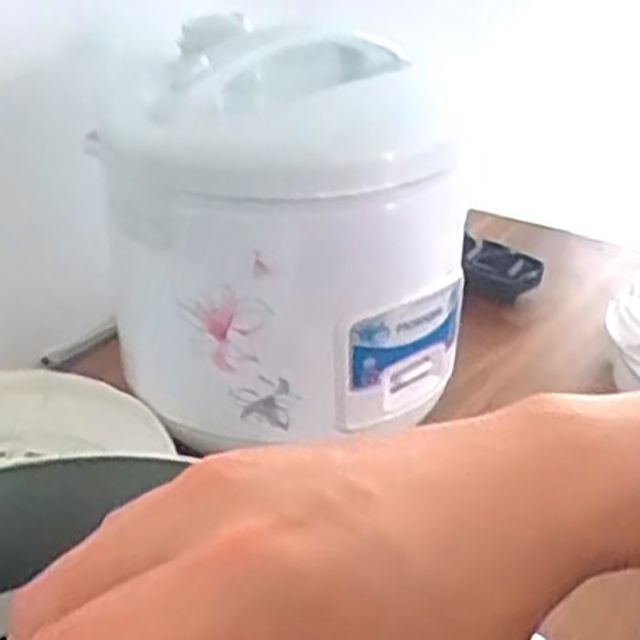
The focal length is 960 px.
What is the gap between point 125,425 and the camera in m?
0.565

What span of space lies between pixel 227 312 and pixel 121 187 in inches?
3.48

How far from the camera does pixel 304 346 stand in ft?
1.652

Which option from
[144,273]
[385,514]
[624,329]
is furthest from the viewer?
[624,329]

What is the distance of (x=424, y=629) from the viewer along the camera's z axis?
210 millimetres

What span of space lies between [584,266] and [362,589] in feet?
2.275

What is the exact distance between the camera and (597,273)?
84.0cm

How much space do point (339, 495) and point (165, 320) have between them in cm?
31.6

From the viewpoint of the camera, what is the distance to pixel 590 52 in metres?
0.624

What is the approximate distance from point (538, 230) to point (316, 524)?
2.544 ft

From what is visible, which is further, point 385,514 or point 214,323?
point 214,323

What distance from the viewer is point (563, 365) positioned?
67.7 cm

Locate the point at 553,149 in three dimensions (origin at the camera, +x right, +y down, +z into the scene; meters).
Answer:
(0.195, -0.142, 0.816)

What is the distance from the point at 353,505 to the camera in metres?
0.217

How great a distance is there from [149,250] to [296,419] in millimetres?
121

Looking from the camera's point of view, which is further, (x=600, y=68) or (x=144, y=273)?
(x=600, y=68)

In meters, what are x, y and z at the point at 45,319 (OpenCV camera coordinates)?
(-0.201, -0.001, 0.691)

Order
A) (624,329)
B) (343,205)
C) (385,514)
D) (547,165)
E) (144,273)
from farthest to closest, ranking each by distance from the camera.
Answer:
(547,165)
(624,329)
(144,273)
(343,205)
(385,514)

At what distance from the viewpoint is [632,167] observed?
2.580 feet

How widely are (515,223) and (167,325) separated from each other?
531 millimetres

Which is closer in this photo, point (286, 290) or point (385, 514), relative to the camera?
point (385, 514)

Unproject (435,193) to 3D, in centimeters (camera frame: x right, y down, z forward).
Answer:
(5.9, -6.4, 49.3)

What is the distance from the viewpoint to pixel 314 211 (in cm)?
46.8
